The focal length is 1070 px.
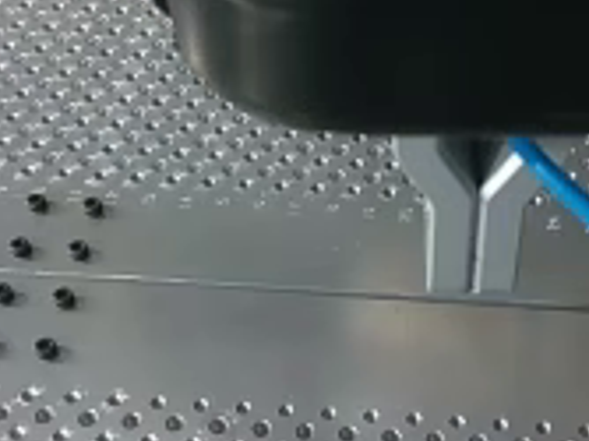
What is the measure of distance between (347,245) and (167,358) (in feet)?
0.363

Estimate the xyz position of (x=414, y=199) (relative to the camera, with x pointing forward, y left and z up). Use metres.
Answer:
(0.583, -0.066, 0.012)

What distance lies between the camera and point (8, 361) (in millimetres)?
528

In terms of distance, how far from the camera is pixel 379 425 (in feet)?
1.620

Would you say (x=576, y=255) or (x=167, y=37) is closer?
(x=576, y=255)

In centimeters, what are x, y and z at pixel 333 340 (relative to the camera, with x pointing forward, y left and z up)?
(52.5, -1.9, -5.9)

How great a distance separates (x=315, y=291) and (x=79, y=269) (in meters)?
0.122

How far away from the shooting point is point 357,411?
499mm

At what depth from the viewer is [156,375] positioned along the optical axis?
0.518 metres

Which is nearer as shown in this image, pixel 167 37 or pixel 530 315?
pixel 530 315

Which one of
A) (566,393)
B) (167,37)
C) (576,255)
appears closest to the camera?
(566,393)

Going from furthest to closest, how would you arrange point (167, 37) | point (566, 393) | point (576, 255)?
point (167, 37) > point (576, 255) > point (566, 393)

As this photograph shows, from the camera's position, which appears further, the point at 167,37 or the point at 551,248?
the point at 167,37

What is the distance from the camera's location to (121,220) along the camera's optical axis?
0.582m

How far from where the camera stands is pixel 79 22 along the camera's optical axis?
0.690 metres

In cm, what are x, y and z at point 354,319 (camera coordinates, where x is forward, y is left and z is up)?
(53.3, -3.0, -4.9)

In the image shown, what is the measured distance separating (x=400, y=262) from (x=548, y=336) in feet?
0.281

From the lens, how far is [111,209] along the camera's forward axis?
0.588 meters

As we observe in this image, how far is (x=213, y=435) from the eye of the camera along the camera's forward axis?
1.625ft

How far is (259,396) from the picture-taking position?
50.8cm

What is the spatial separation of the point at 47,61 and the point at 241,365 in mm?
254

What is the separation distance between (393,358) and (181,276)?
118 millimetres

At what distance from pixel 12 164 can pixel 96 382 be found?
0.157m
